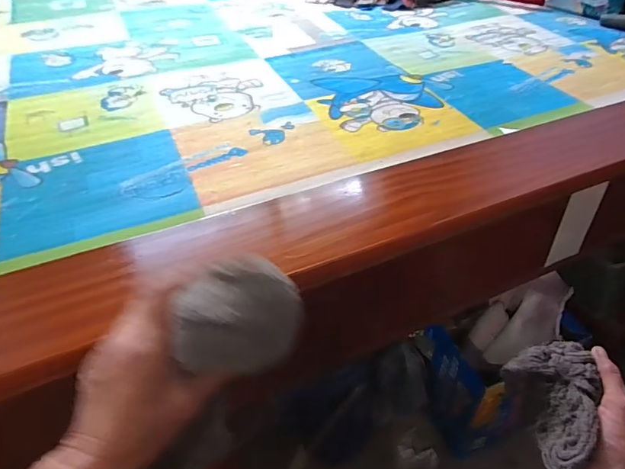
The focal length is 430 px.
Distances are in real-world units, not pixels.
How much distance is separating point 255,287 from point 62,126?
1.861ft

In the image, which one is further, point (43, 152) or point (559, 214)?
point (43, 152)

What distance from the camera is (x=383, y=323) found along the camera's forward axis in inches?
30.27

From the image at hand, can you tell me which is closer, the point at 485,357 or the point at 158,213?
the point at 158,213

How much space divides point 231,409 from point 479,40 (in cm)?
87.9

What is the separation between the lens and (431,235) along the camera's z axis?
18.75 inches

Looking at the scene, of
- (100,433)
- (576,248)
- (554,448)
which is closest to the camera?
(100,433)

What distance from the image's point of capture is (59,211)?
1.867 feet

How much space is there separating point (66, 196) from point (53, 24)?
64.6 centimetres

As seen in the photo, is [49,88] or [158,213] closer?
[158,213]

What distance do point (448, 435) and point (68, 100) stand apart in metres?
0.912

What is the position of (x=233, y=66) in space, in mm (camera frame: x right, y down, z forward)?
(-133, -301, 878)

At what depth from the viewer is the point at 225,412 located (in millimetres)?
766

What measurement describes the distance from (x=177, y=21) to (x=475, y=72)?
0.646m

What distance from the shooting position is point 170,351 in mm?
306

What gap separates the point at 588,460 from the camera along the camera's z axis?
317 millimetres

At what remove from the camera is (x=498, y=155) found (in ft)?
1.834

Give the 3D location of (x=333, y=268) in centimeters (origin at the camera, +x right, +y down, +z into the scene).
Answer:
(2.6, 3.8, 46.4)

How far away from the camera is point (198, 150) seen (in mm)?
658

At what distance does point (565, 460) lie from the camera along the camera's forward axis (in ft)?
1.053

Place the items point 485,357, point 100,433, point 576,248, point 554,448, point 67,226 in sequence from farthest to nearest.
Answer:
point 485,357
point 576,248
point 67,226
point 554,448
point 100,433

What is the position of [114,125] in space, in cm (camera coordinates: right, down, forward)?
(-28.2, -15.4, 72.5)

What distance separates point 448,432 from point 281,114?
2.278ft
